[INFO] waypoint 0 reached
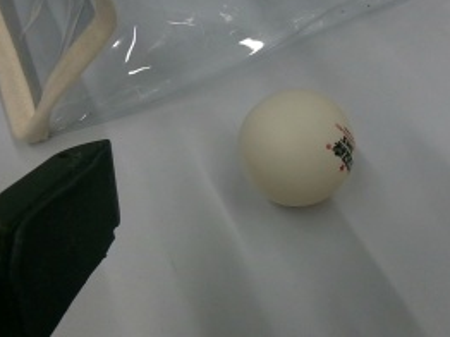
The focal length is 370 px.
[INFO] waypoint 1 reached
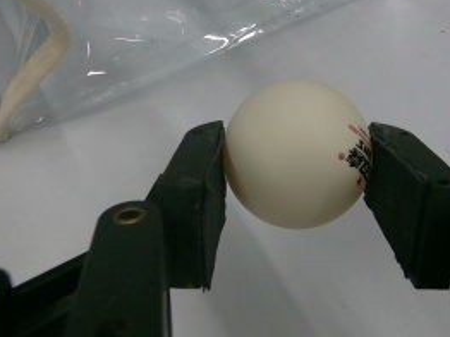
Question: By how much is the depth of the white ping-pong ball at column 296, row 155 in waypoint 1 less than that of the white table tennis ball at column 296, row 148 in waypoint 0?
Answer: 3.7 cm

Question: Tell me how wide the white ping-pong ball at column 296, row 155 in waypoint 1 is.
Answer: 3.4 cm

